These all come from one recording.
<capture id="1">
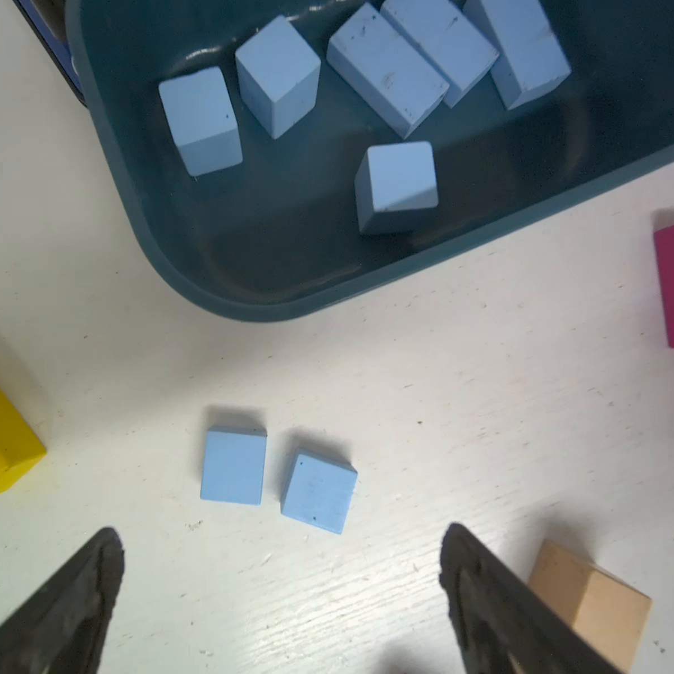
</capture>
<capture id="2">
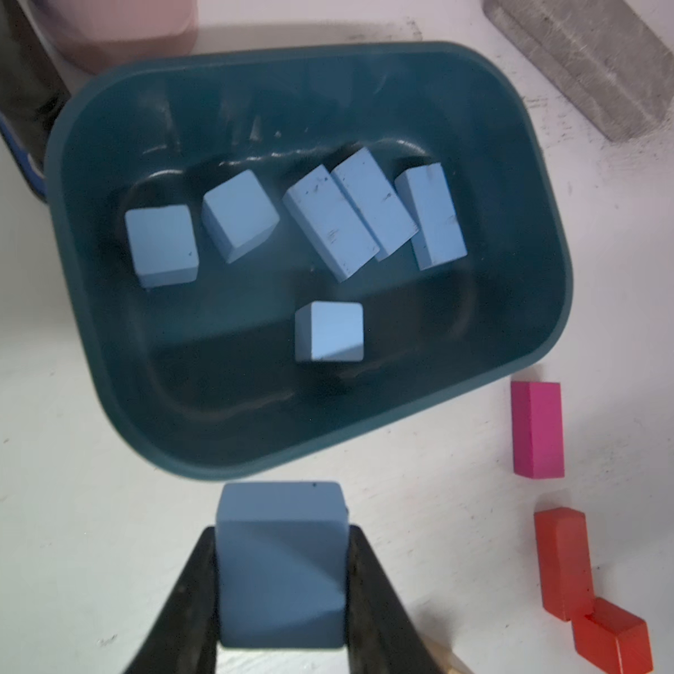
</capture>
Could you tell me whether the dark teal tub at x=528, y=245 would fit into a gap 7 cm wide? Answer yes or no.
no
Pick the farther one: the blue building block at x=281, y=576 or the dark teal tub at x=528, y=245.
the dark teal tub
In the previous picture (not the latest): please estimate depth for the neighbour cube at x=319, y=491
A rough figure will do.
around 18 cm
